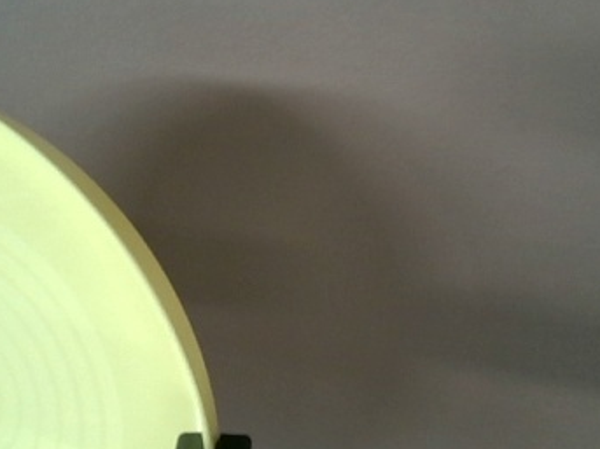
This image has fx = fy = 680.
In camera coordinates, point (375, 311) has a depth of 10.7 inches.
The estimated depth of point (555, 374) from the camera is 10.3 inches.
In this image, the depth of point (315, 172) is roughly 10.2 inches.
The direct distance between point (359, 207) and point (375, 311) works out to 1.8 inches.
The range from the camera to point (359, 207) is 10.2 inches.
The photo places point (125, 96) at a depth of 10.5 inches.
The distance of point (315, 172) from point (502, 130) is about 2.7 inches.
